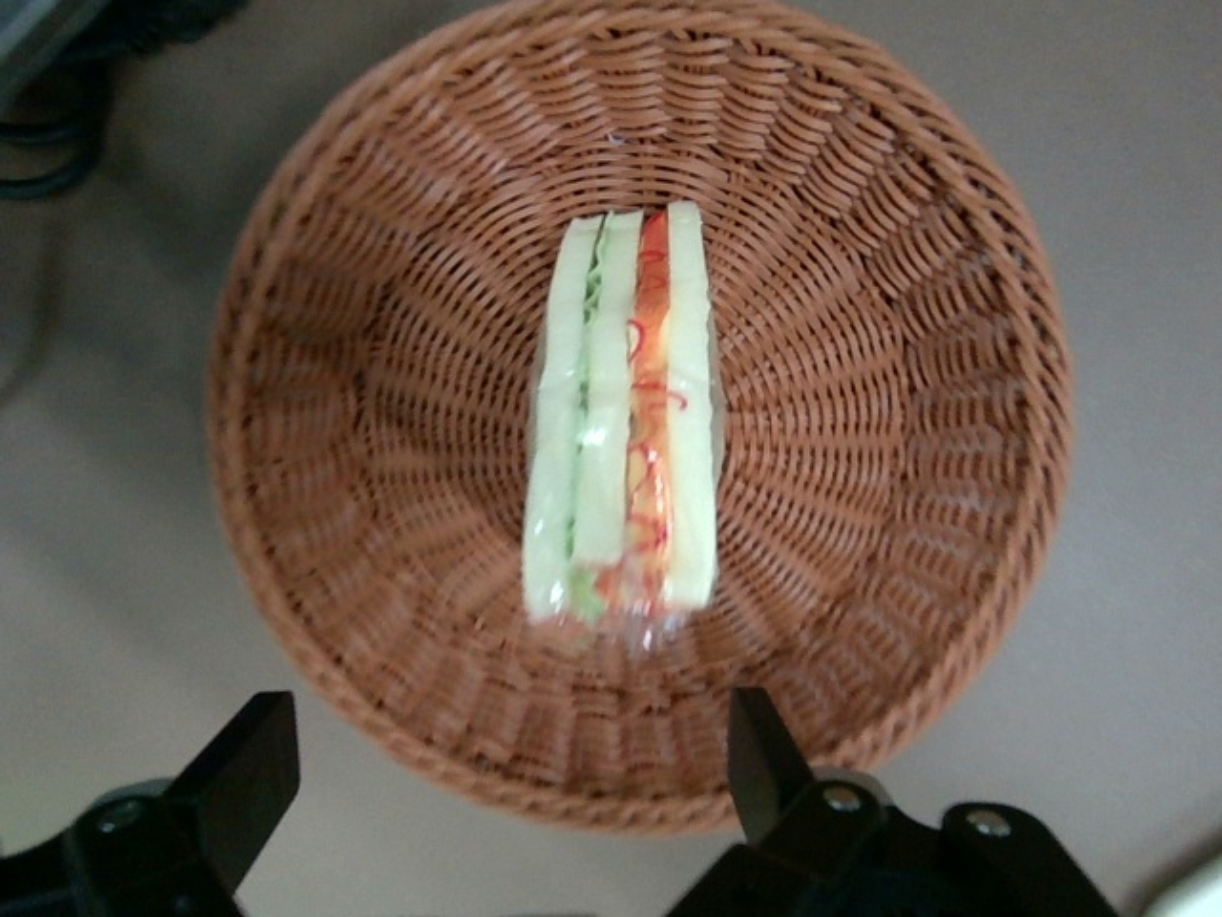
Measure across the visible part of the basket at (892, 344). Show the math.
True size ≈ 28.9 cm
Edge pixels: (210, 416), (1068, 416)
Apparent size = 1068 − 210 = 858 px
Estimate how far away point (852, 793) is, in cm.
10.9
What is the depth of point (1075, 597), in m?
0.314
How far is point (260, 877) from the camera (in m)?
0.357
